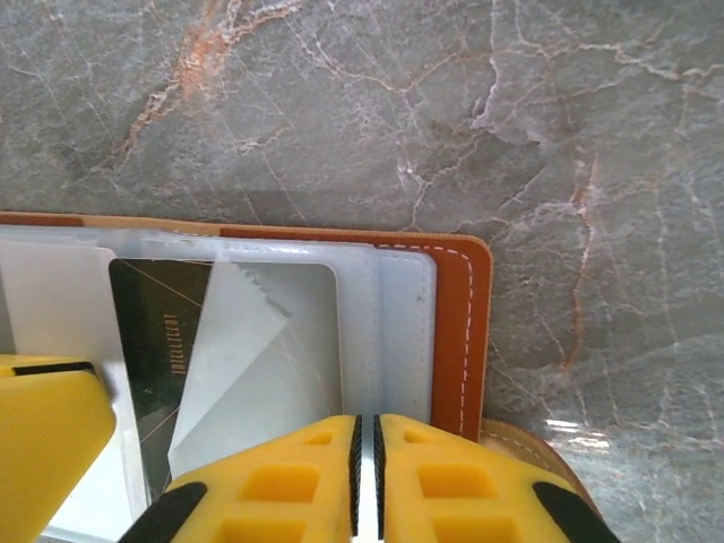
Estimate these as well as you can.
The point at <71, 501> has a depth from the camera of 12.3 cm.
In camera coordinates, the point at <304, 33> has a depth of 8.9 cm.
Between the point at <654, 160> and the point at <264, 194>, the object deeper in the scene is the point at <264, 194>.
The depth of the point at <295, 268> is 8.7 cm.
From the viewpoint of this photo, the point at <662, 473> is 9.1 cm away.
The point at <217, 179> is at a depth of 10.2 cm.
